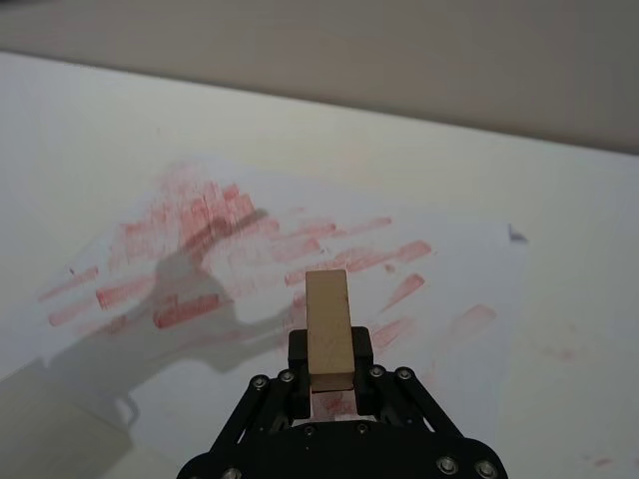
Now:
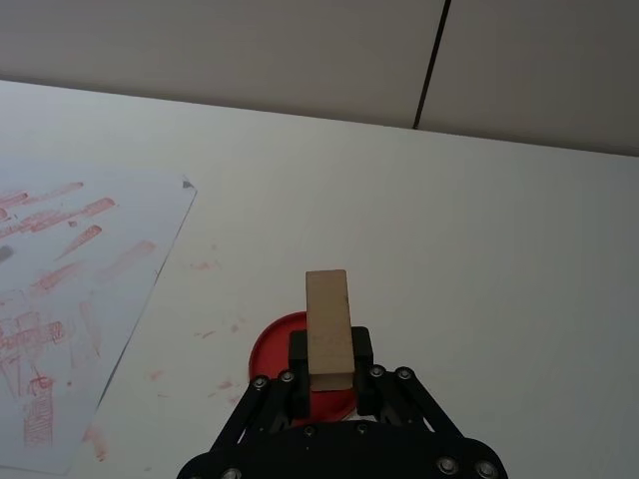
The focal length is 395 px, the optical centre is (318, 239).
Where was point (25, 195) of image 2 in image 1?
[333, 226]
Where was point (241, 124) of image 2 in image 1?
[564, 164]
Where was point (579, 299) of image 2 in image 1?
out of view
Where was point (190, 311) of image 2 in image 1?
[565, 416]
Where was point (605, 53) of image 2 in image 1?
out of view
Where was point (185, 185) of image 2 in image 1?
[513, 237]
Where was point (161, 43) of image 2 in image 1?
[484, 66]
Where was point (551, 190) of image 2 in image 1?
out of view
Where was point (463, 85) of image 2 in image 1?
out of view
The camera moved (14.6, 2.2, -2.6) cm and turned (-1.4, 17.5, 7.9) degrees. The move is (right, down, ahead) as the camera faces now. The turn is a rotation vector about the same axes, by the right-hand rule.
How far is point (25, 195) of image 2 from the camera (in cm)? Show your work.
In image 1: (333, 226)
Lens distortion: small
Corrected for the turn = (333, 226) rotated by (1.4, -17.5, -7.9) degrees = (207, 222)
Shift in x = 207 - 25 = 182 px
Pixels from centre = 207 - 318 = -111 px
Depth = (focal length * move right - pixels from centre * move ahead) / shift = (395 * 14.6 - (-111) * (-2.6)) / 182 = (5767 - 288.6) / 182 = 5478.4 / 182 = 30.1 cm
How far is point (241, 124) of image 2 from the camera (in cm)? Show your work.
In image 1: (564, 164)
Lens distortion: small
Corrected for the turn = (564, 164) rotated by (1.4, -17.5, -7.9) degrees = (409, 142)
Shift in x = 409 - 241 = 168 px
Pixels from centre = 409 - 318 = 91 px
Depth = (focal length * move right - pixels from centre * move ahead) / shift = (395 * 14.6 - 91 * (-2.6)) / 168 = (5767 - (-236.6)) / 168 = 6003.6 / 168 = 35.7 cm
